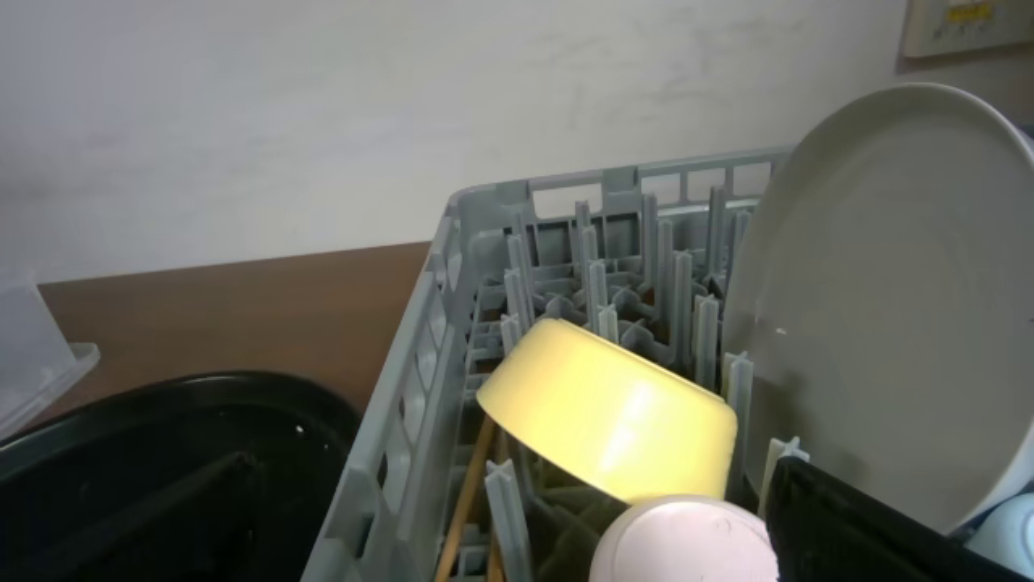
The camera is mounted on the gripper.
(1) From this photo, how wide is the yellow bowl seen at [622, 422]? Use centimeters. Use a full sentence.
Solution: The width of the yellow bowl seen at [622, 422] is 5.0 centimeters.
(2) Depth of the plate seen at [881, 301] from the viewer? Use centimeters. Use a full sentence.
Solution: From where the picture was taken, the plate seen at [881, 301] is about 22.4 centimeters away.
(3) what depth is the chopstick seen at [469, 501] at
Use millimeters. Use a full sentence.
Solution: Along the camera's viewing axis, the chopstick seen at [469, 501] is 282 millimeters out.
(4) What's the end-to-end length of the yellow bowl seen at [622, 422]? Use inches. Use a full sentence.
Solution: The estimate for the length of the yellow bowl seen at [622, 422] is 4.1 inches.
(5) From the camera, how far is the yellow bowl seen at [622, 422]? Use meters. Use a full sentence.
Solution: The depth of the yellow bowl seen at [622, 422] is 0.190 meters.
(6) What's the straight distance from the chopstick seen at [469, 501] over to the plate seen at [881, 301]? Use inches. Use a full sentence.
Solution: The estimated distance from the plate seen at [881, 301] to the chopstick seen at [469, 501] is 8.7 inches.
